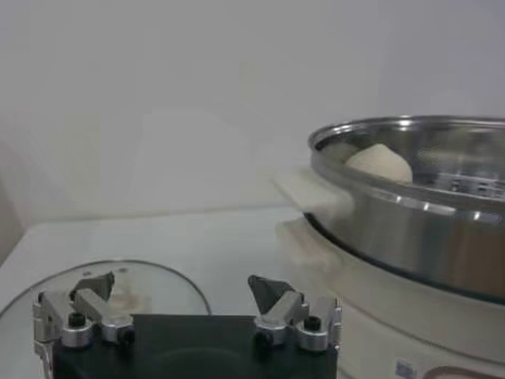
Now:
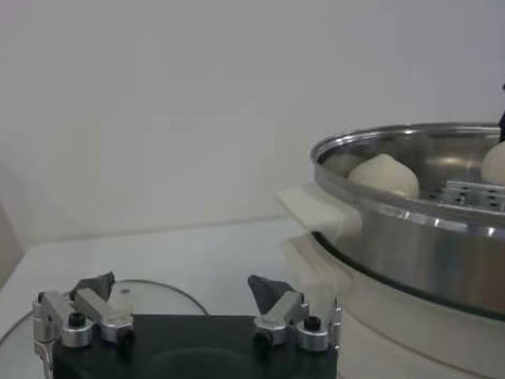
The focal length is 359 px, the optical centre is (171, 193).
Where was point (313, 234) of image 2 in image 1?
[306, 216]
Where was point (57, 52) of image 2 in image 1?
[61, 33]
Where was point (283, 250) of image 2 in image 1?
[278, 233]
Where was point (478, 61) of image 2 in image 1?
[479, 57]
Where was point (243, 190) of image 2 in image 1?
[242, 178]
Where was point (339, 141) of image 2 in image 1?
[337, 130]
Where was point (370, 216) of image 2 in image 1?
[363, 200]
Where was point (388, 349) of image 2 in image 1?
[374, 328]
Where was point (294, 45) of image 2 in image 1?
[298, 34]
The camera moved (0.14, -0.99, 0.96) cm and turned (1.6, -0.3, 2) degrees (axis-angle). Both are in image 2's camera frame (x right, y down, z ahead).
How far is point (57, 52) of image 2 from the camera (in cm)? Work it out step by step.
In image 1: (61, 33)
Lens distortion: small
Without the rotation = (61, 33) rotated by (-1.6, 0.3, -2) degrees = (59, 49)
Shift in y = 49 - 52 = -3 px, too small to triangulate
Depth by eye ~ 60.8 cm
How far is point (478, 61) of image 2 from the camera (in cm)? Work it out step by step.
In image 1: (479, 57)
Lens distortion: small
Without the rotation = (479, 57) rotated by (-1.6, 0.3, -2) degrees = (474, 57)
Shift in x = 474 - 478 = -4 px, too small to triangulate
Depth by eye ~ 60.8 cm
